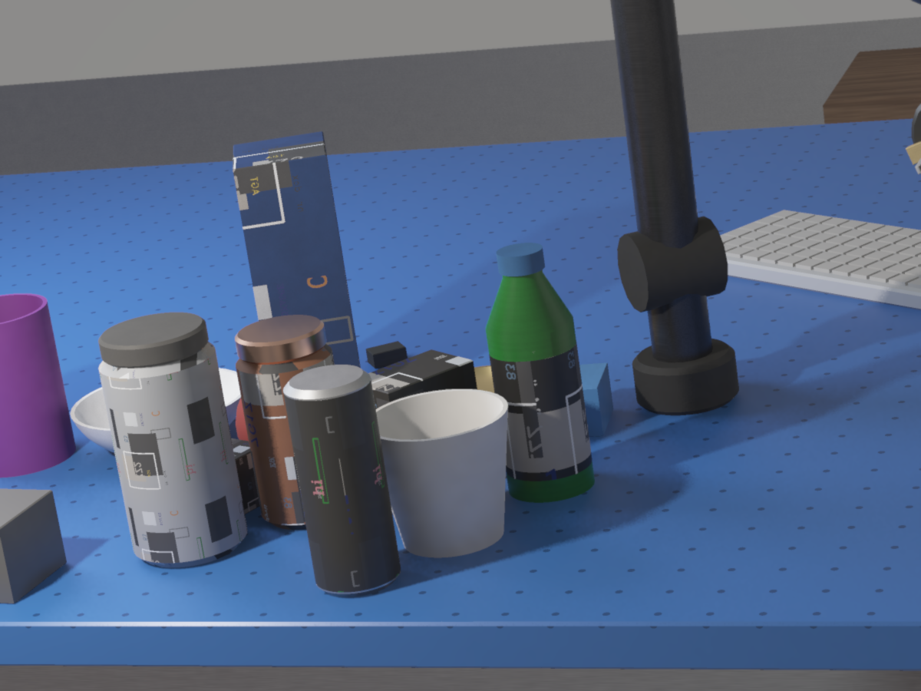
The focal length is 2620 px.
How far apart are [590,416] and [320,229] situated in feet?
0.79

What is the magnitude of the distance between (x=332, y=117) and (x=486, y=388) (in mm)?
4127

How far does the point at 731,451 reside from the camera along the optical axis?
1.73 metres

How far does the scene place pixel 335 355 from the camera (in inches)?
74.33

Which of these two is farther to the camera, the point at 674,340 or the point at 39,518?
the point at 674,340

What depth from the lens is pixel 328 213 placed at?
1856 millimetres

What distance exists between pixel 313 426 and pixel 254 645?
0.459 feet

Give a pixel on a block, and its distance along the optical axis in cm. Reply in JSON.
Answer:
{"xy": [386, 354], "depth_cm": 200.3}

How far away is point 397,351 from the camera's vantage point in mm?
2005

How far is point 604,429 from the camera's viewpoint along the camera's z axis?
5.904 ft

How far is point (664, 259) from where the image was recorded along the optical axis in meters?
1.78

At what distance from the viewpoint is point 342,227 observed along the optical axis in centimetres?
241.5

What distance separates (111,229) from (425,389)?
0.90 metres

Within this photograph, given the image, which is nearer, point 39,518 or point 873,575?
point 873,575

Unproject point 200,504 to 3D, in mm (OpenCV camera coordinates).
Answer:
(-165, 101, 1657)

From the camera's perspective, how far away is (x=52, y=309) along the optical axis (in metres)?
2.29

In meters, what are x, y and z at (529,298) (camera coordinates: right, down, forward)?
(0.044, -0.030, 1.660)

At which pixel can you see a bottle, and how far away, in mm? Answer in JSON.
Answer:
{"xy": [538, 381], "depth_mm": 1666}

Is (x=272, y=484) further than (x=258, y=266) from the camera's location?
No
